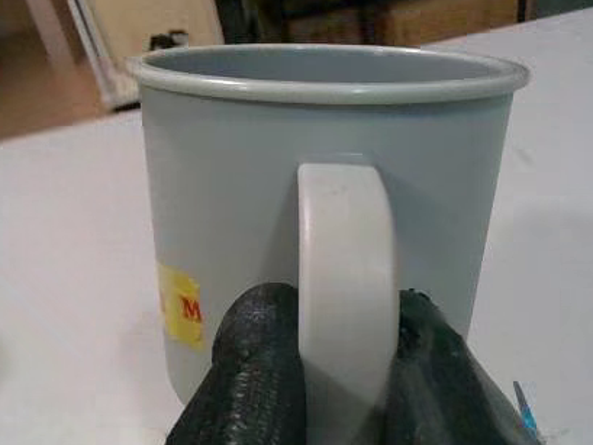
measured depth of pixel (498, 158) ... 12.2 cm.
measured depth of pixel (253, 322) ... 8.0 cm.
measured depth of pixel (309, 300) ... 7.2 cm.
measured depth of pixel (392, 164) ... 10.1 cm.
measured depth of pixel (192, 322) ... 12.8 cm.
measured depth of pixel (295, 328) ... 7.8 cm.
pixel (192, 322) to pixel (309, 300) dist ... 6.3 cm.
